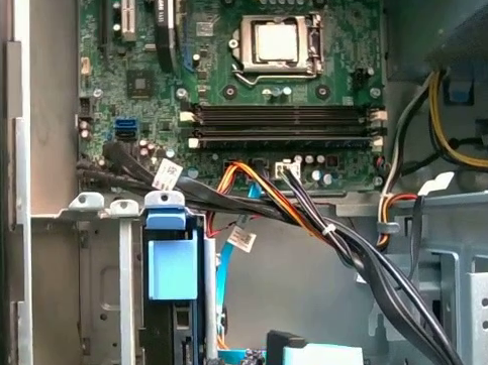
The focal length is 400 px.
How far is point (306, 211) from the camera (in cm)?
26.7
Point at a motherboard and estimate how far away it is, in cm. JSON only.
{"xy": [211, 71], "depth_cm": 31.8}
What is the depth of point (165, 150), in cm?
31.4
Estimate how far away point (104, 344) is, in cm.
32.5
